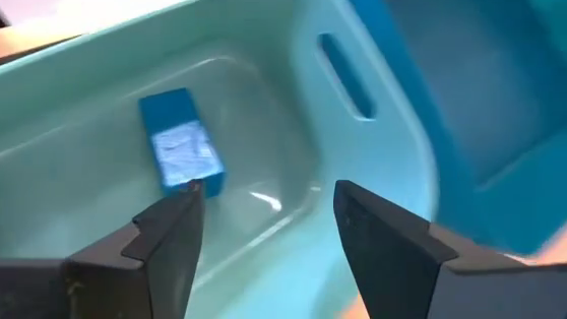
To move the blue block at [186, 156] away from the middle of the image, do I slide it left or right?
a) left
b) right

a

Is a small leftward camera yaw a good way to centre the teal bin at [39, 175]?
a) yes
b) no

a

